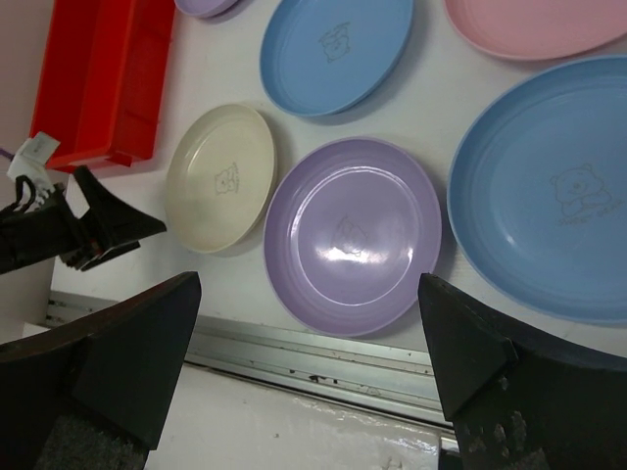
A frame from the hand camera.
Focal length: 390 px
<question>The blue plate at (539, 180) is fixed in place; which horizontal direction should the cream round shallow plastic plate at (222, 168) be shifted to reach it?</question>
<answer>Right.</answer>
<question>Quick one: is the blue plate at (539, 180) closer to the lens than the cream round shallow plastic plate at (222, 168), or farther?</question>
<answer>Closer.</answer>
